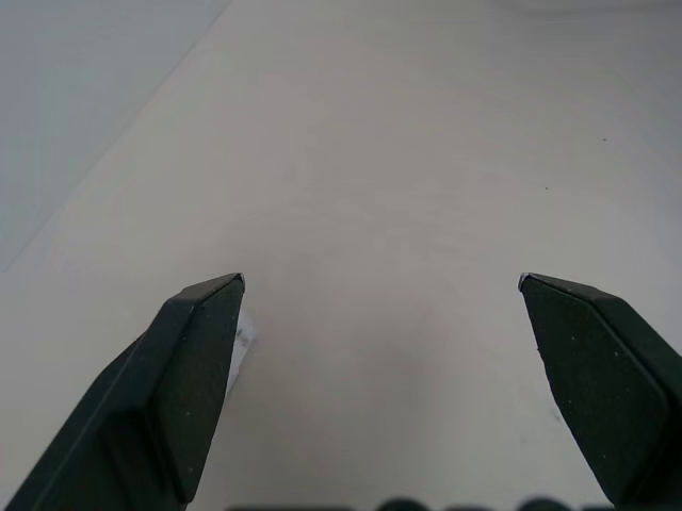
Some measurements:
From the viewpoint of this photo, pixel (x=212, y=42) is 13.3 inches away.
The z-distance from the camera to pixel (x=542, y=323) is 3.6 inches.
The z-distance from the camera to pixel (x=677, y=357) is 2.5 inches.
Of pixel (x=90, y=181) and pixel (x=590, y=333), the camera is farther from pixel (x=90, y=181).
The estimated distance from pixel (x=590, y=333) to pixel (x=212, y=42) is 14.1 inches.
